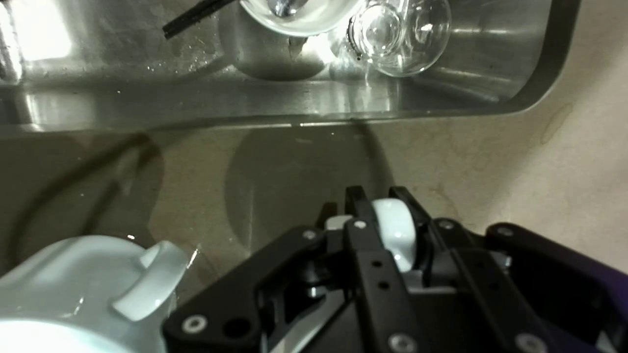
From this vantage point, how far off is the spot at (x=604, y=114) (inches)? Roughly is fine.
8
Which is closer: the spot at (x=314, y=171), the spot at (x=534, y=230)?
spot at (x=314, y=171)
distance camera the spot at (x=579, y=129)
Use inches. Roughly is fine.
8
